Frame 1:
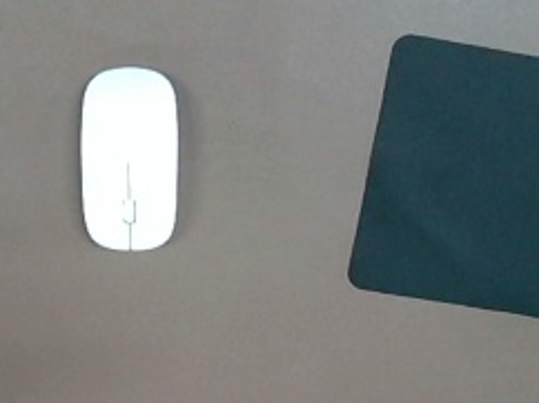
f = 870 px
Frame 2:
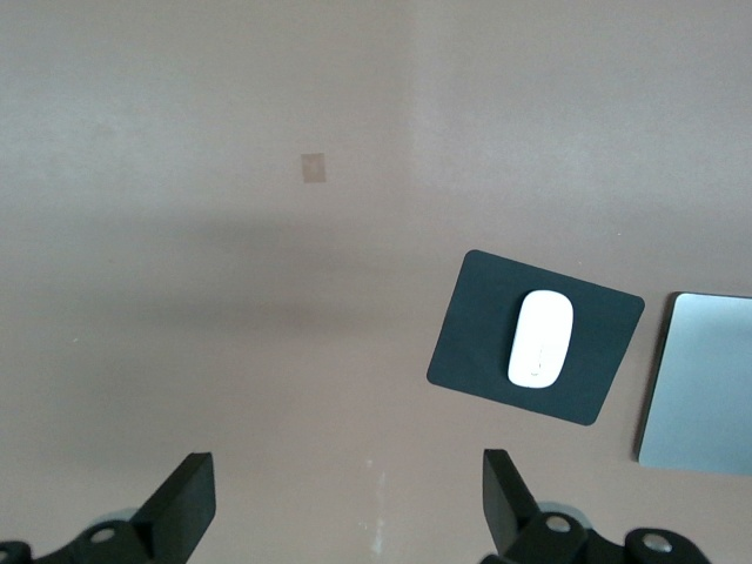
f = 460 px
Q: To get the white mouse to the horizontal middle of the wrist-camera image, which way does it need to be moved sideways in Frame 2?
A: Left.
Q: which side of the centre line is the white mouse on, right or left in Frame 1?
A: Left.
